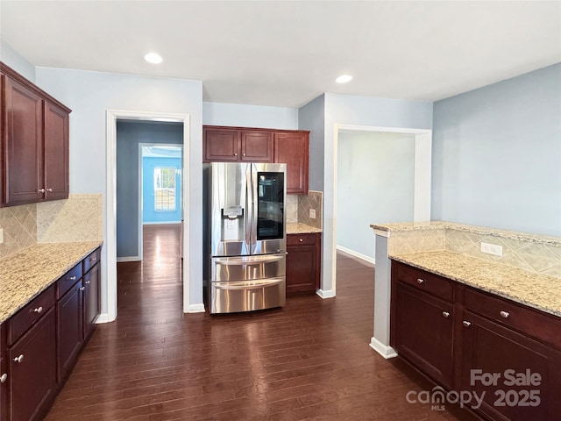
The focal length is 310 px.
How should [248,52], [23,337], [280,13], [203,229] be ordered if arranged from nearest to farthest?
[23,337], [280,13], [248,52], [203,229]

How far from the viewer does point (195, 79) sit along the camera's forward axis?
3.42 meters

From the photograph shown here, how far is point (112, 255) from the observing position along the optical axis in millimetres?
3340

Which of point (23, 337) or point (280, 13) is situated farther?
point (280, 13)

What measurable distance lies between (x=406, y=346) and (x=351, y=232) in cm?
425

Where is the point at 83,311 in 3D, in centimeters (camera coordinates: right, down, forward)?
(-170, 87, 265)

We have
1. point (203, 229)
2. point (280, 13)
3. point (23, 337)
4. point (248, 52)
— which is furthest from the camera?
point (203, 229)

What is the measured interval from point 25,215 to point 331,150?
335cm

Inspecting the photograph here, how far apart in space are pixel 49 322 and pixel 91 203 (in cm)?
158

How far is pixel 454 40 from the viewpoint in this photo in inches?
96.9

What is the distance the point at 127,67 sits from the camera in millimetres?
3072

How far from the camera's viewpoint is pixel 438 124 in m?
4.24

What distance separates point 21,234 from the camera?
2.74 metres

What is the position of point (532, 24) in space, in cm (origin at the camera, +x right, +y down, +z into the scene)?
(180, -133, 220)

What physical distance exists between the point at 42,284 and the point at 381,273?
8.22 feet

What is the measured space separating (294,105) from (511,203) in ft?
9.86

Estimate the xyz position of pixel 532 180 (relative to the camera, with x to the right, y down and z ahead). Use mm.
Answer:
(2515, -302, 3070)

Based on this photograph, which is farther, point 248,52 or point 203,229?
point 203,229

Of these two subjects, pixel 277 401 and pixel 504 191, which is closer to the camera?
pixel 277 401

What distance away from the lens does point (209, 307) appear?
138 inches

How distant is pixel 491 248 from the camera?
2439 millimetres

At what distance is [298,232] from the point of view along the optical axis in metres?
4.02

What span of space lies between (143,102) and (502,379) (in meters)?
3.82
